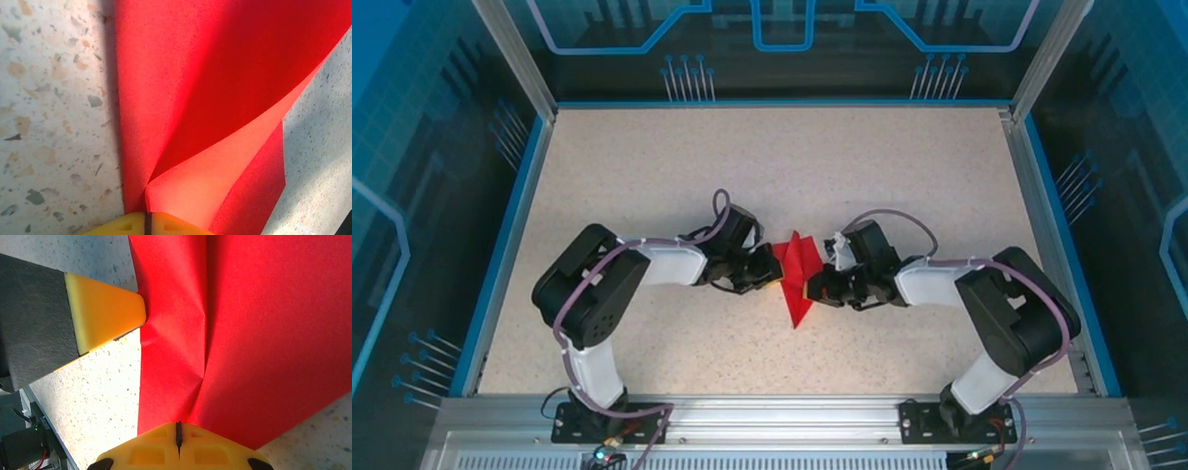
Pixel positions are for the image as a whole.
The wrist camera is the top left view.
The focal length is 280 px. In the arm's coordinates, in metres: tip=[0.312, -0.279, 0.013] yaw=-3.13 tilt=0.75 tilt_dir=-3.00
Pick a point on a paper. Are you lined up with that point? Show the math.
Paper: at (201, 63)
Spot straight below the gripper: (143, 223)
Offset right in the image ≈ 0.019 m
Offset up in the image ≈ 0.054 m
Image right, in the arm's axes = (cos(yaw), sin(yaw)) = (cos(-3.13), sin(-3.13)) = (-1.000, -0.012)
Image up, in the arm's axes = (-sin(yaw), cos(yaw)) = (0.012, -1.000)
Move = offset right × image right + offset up × image up = 0.019 × (-1.000, -0.012) + 0.054 × (0.012, -1.000) = (-0.018, -0.054) m
New position = tip + move = (0.312, -0.279) + (-0.018, -0.054) = (0.294, -0.333) m
Length of the move = √((-0.018)² + (-0.054)²) = 0.057 m
Lined up (within 0.02 m)? 0.057 ≥ 0.02, so no
